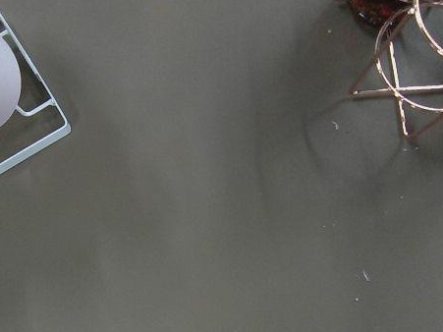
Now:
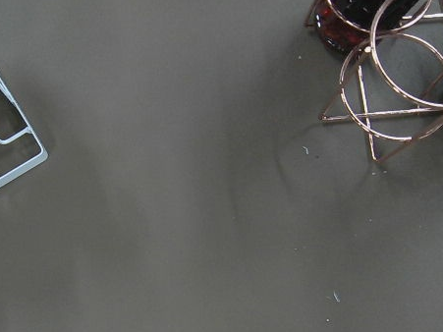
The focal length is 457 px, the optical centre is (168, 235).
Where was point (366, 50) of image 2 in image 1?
[408, 14]
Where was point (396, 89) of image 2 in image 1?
[440, 52]
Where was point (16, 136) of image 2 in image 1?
[39, 108]
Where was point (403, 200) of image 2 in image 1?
[435, 177]
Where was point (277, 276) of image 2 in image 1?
[306, 253]
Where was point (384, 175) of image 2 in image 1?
[415, 151]
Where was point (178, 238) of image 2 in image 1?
[204, 213]
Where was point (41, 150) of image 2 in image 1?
[65, 123]
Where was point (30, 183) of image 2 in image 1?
[53, 156]
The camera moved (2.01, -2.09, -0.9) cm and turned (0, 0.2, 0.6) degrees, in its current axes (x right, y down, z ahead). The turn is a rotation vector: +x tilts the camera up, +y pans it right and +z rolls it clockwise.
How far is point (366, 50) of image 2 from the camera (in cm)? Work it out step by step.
In image 1: (408, 14)
Lens distortion: small
Corrected for the turn = (408, 14) rotated by (0, -0.2, -0.6) degrees = (404, 12)
Parallax in x = 404 - 366 = 38 px
Pixels from centre = 404 - 168 = 236 px
Depth = (focal length * move right - pixels from centre * move ahead) / parallax = (457 * 2.01 - 236 * (-0.9)) / 38 = (918.57 - (-212.4)) / 38 = 1130.97 / 38 = 29.8 cm
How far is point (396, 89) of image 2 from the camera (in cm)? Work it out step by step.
In image 1: (440, 52)
Lens distortion: small
Corrected for the turn = (440, 52) rotated by (0, -0.2, -0.6) degrees = (436, 50)
Parallax in x = 436 - 396 = 40 px
Pixels from centre = 436 - 168 = 268 px
Depth = (focal length * move right - pixels from centre * move ahead) / parallax = (457 * 2.01 - 268 * (-0.9)) / 40 = (918.57 - (-241.2)) / 40 = 1159.77 / 40 = 29.0 cm
